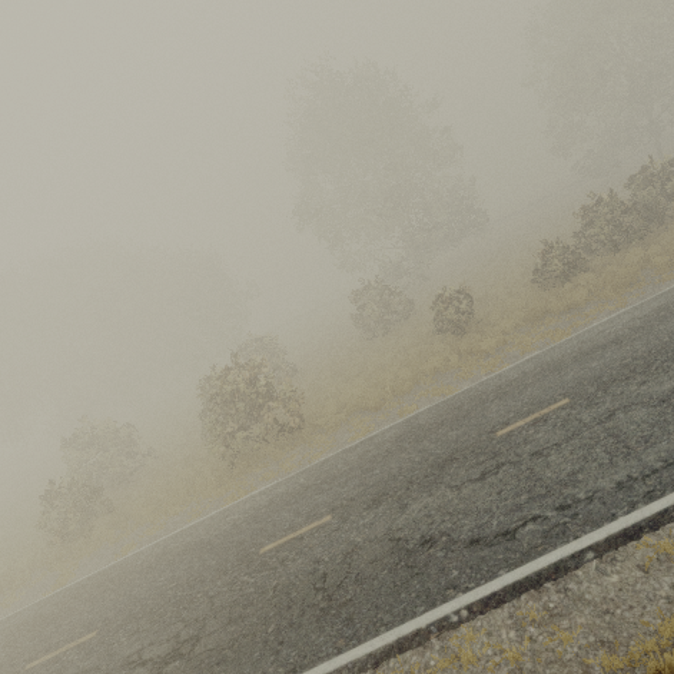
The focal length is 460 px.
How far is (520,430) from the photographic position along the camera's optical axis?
9.62 m

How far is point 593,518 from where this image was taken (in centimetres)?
662

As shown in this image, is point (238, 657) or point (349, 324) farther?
point (349, 324)

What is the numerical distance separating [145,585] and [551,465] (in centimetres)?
999

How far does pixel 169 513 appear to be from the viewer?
16.1m

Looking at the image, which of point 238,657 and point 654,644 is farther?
point 238,657

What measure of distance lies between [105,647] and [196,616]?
91.4 inches

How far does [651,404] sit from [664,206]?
14.7 meters

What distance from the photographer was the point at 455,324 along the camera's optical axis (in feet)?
61.1

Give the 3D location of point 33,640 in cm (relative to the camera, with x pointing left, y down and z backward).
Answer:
(743, 748, -1187)

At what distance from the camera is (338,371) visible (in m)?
23.8

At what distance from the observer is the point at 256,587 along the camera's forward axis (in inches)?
361

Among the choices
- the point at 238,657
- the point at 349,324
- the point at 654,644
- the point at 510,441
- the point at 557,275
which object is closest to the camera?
the point at 654,644

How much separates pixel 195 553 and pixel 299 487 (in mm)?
3006

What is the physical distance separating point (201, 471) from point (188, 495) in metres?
2.61

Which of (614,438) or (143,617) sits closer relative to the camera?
(614,438)

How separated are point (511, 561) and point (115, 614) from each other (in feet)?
30.6

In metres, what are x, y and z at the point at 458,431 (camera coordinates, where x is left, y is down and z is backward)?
(-2.97, 2.29, -10.95)

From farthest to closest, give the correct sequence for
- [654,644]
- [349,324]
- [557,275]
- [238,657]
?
1. [349,324]
2. [557,275]
3. [238,657]
4. [654,644]
